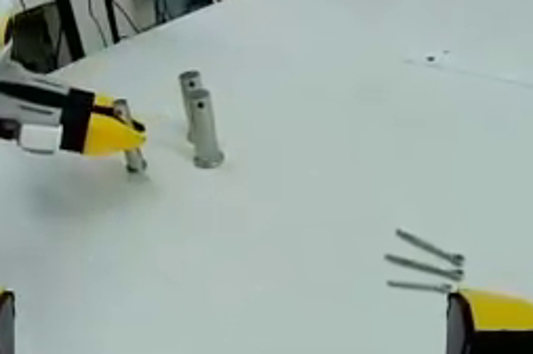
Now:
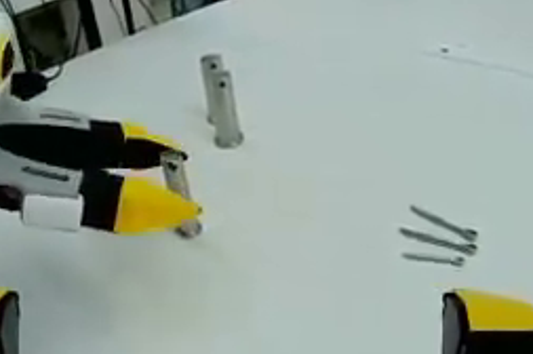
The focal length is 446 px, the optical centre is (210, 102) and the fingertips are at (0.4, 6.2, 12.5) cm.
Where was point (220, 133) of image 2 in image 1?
[199, 153]
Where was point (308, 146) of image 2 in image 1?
[290, 164]
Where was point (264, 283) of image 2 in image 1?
[247, 307]
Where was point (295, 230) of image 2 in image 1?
[278, 254]
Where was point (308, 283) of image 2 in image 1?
[292, 310]
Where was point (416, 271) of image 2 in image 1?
[402, 298]
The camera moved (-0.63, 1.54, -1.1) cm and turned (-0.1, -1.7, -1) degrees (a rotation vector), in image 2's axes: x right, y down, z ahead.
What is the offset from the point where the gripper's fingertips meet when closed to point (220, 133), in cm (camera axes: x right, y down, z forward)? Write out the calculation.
Match in image 1: (199, 153)
Lens distortion: small
With the camera's turn undone = (199, 153) rotated by (0.1, 1.7, 1) degrees = (211, 152)
Parallax in y = 152 − 133 = 19 px
Pixels from centre = 152 − 102 = 50 px
Depth = (focal length × move down − pixels from centre × move ahead) / parallax = (446 × 1.54 − 50 × (-1.1)) / 19 = (686.84 − (-55)) / 19 = 741.84 / 19 = 39.0 cm
Right of the camera = (x − centre x) × depth / focal length = (220 − 210) × 39.0 / 446 = 0.9 cm
Down from the camera = (y − centre y) × depth / focal length = (133 − 102) × 39.0 / 446 = 2.7 cm
Offset = (right, down, depth) − fingertips = (0.9, 2.7, 39.0) − (0.4, 6.2, 12.5) = (0.5, -3.5, 26.5) cm
If I closed now, would that point be between the fingertips? no
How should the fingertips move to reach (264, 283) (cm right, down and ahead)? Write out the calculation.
Match in image 1: (247, 307)
Lens distortion: too large to triangulate
Estimated depth ≈ 24.2 cm
Right of the camera ≈ 3.1 cm
Down from the camera ≈ 10.5 cm
Offset = (right, down, depth) − fingertips = (3.1, 10.5, 24.2) − (0.4, 6.2, 12.5) = (2.7, 4.3, 11.7) cm
If I closed now, would that point be between the fingertips? no
